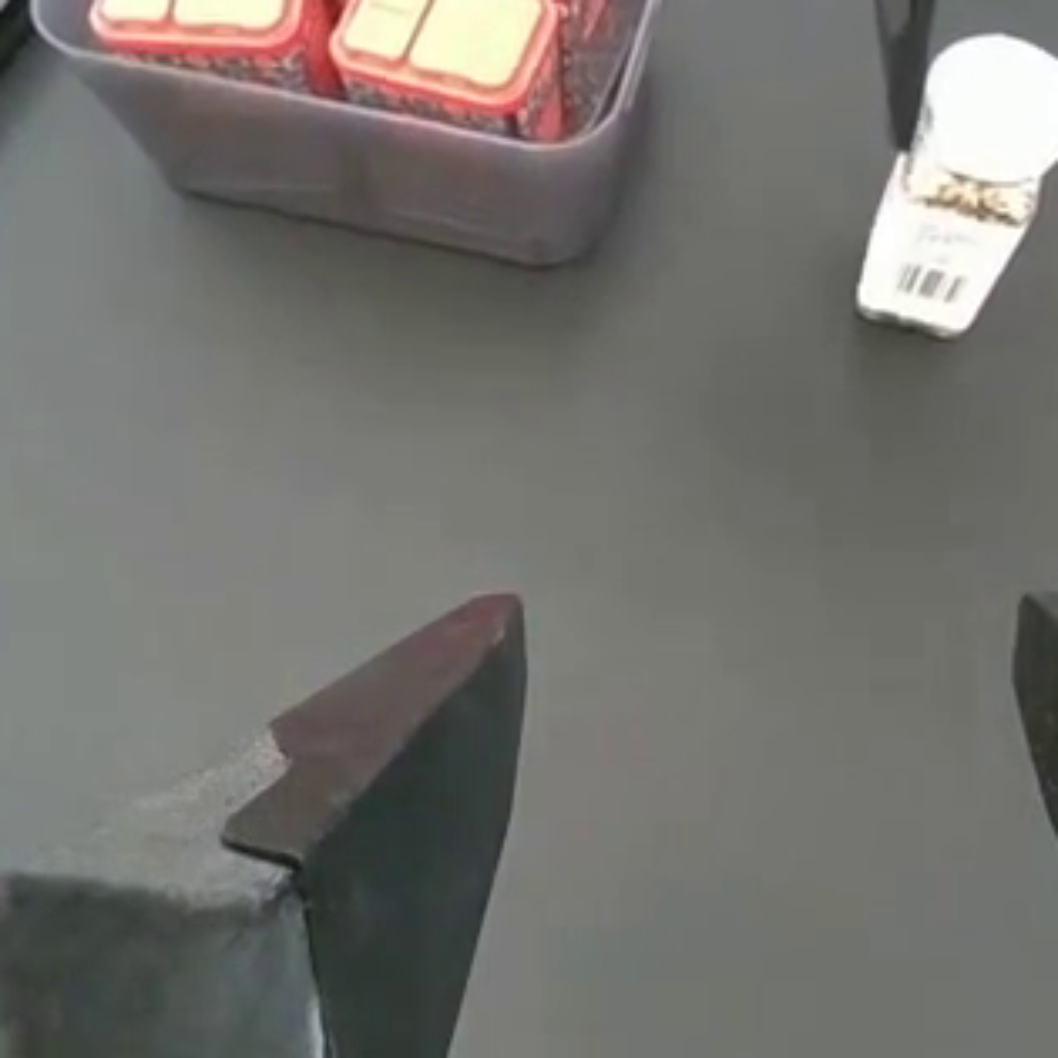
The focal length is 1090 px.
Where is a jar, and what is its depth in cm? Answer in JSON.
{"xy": [958, 183], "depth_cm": 31.9}
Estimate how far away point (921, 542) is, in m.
0.379
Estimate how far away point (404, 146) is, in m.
0.353
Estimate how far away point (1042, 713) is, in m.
0.098
